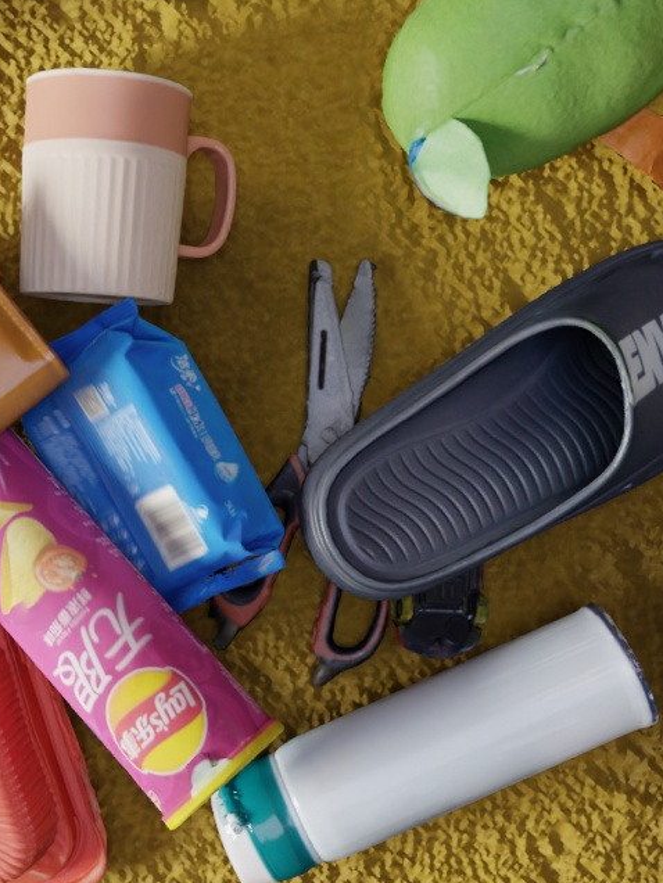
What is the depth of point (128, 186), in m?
0.60
